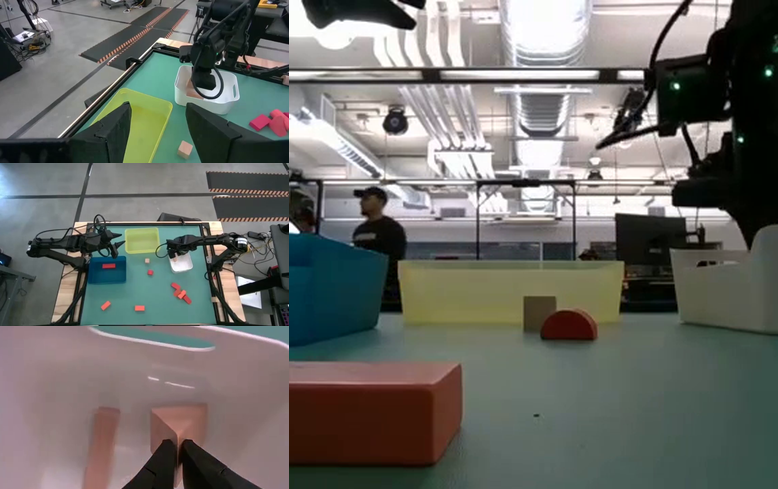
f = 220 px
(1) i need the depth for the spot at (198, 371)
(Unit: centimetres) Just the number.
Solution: 15.6
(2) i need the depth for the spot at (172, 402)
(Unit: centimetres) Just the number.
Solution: 16.3
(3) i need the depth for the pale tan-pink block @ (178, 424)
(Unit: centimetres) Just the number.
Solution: 12.0
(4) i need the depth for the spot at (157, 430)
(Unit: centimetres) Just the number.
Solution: 13.2
